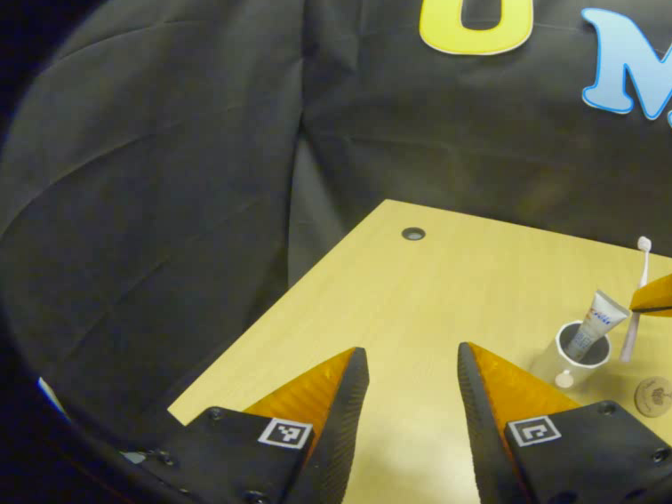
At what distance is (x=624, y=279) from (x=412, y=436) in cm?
55.9

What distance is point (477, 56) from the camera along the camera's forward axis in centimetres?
45.3

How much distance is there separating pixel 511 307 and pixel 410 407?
0.838 ft

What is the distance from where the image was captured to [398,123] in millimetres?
671

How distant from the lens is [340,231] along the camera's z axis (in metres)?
1.02

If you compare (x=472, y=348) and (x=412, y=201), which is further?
(x=412, y=201)

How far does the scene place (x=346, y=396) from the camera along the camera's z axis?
0.332ft

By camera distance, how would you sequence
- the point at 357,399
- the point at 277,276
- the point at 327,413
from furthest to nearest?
1. the point at 277,276
2. the point at 357,399
3. the point at 327,413

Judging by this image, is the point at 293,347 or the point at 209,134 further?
the point at 209,134

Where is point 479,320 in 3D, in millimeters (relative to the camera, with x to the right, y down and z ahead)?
(216, 127, 386)

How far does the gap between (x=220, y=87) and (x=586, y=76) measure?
89.1cm

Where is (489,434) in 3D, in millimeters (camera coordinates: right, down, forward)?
(42, 69, 62)

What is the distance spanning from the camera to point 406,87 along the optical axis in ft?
1.99

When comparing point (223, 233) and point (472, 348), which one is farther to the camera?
point (223, 233)

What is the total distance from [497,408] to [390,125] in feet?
2.53

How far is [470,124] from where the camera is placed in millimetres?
554

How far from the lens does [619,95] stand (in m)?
0.27

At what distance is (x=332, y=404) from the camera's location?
9.5 cm

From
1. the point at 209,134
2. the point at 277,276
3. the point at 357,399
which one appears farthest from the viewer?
the point at 277,276

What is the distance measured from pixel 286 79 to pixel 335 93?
0.19m

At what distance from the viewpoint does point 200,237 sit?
0.71 metres

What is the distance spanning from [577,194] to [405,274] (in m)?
0.47

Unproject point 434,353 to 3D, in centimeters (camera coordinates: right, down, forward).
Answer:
(12.8, 16.5, 35.6)
